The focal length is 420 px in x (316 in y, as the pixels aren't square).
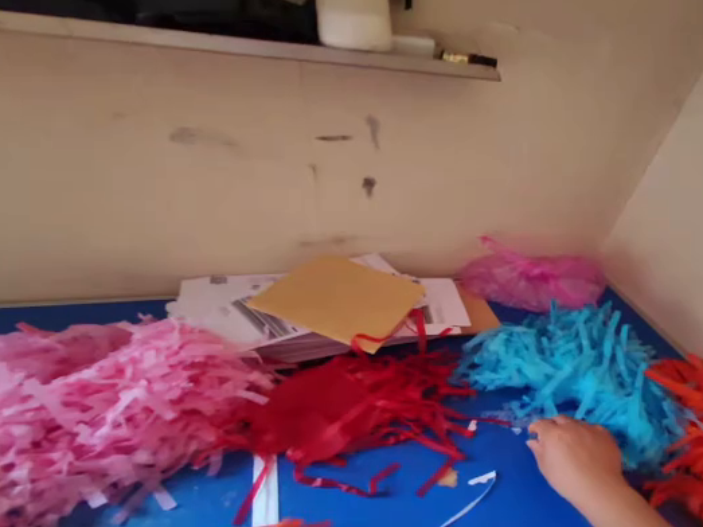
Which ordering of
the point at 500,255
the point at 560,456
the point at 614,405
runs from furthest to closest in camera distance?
the point at 500,255
the point at 614,405
the point at 560,456

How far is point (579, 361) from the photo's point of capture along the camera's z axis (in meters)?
0.456

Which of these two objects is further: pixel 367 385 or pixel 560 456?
pixel 367 385

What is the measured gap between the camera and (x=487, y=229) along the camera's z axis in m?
0.688

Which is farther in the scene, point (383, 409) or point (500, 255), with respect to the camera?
point (500, 255)

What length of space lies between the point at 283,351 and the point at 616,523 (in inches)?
16.32

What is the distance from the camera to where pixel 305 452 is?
1.420 ft

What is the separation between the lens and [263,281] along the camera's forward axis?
0.700m

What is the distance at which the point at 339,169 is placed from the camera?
0.609m

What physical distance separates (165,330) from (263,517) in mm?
263

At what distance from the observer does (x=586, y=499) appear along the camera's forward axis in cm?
29.0

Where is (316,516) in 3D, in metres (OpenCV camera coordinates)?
(-0.037, 0.313, 0.372)

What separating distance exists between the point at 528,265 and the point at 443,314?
0.552ft

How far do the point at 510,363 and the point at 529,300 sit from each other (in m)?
0.208

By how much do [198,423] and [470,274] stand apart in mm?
477

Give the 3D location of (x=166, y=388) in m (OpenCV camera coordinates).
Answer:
(-0.175, 0.164, 0.452)

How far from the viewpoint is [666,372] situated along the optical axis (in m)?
0.487

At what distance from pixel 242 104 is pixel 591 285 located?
1.837 ft

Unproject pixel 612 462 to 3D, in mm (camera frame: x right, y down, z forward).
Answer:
(237, 242, 315)

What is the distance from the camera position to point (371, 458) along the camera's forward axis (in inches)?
16.67

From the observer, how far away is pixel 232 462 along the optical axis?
44.7cm

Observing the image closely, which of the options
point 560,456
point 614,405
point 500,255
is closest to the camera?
point 560,456

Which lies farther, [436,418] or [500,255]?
[500,255]
